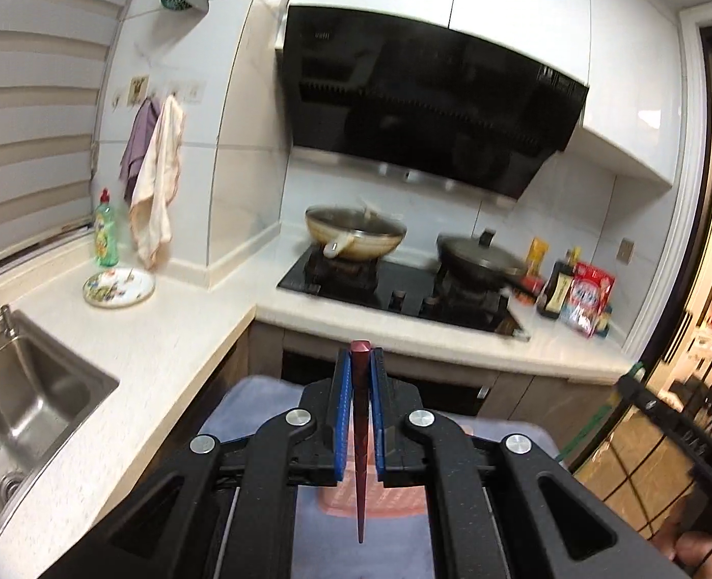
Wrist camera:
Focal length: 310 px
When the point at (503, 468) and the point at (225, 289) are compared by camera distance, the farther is the point at (225, 289).
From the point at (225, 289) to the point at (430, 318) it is 0.560 m.
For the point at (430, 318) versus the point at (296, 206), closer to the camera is the point at (430, 318).
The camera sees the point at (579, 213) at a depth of 1.120 m.
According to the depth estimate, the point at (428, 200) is 1.179 m from the camera.
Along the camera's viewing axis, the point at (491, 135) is 0.874 m out.
